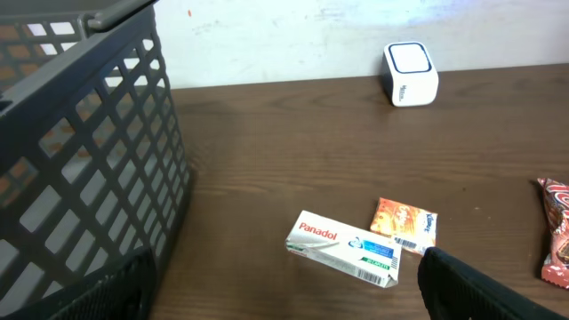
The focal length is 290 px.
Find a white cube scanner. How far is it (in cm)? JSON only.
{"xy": [407, 72], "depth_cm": 54.1}
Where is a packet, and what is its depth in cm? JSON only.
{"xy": [556, 190], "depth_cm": 36.8}
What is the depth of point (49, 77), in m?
0.148
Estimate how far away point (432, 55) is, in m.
0.640
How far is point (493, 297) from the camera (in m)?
0.063
